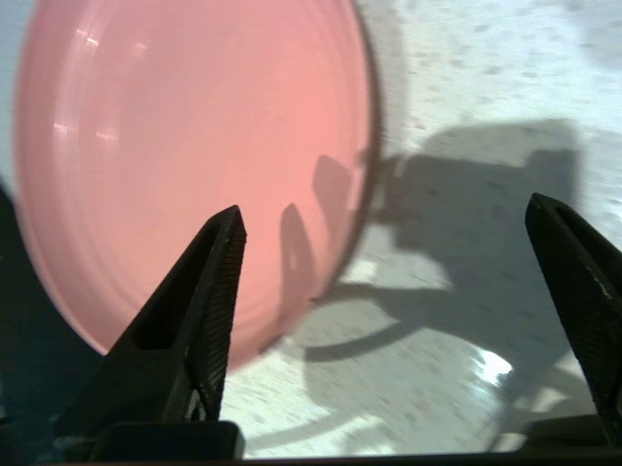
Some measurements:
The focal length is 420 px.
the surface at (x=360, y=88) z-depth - 0.165 m
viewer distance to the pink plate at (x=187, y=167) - 0.215 m
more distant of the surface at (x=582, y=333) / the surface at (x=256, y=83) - The surface at (x=256, y=83)
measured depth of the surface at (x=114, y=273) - 0.244 m
